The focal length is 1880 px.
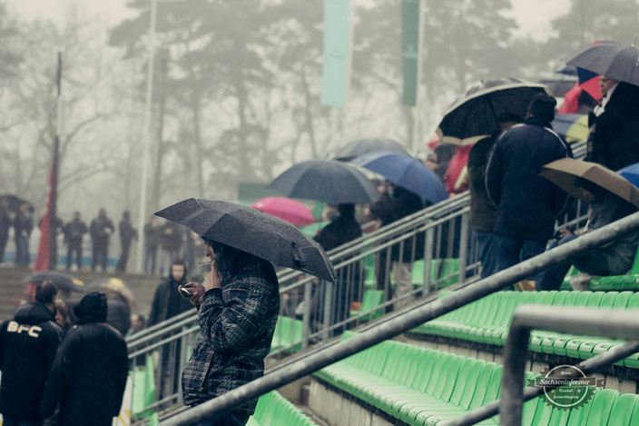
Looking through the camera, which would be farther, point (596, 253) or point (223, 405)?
point (596, 253)

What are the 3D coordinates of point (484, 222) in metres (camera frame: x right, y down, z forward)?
(1.32, 0.08, 15.07)

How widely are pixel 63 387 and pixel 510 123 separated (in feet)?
13.9

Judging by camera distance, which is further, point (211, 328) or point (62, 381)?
point (62, 381)

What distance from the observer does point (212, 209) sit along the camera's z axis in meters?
8.37

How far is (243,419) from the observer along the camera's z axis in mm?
7805

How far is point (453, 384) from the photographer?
10891 millimetres

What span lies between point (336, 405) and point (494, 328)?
1.88m

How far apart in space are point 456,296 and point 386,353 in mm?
8738

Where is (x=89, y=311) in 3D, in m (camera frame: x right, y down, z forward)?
(-1.74, 0.74, 14.26)

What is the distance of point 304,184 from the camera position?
20.5m

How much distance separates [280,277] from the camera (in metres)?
18.5

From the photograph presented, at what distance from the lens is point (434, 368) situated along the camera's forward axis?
11.9m

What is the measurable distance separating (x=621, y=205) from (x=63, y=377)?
15.4ft

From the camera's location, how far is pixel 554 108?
14.0 m

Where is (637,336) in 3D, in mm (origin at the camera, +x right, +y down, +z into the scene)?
(585, 227, 3463)

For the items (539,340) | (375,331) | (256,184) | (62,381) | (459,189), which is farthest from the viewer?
(256,184)

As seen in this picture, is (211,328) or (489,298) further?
(489,298)

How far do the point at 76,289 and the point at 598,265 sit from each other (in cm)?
1443

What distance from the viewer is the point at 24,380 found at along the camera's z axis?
48.6ft

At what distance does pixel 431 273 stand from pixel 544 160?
6.32m

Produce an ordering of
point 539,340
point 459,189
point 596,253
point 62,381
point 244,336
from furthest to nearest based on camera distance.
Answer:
point 459,189 > point 62,381 > point 596,253 > point 539,340 > point 244,336

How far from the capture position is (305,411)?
1548 cm
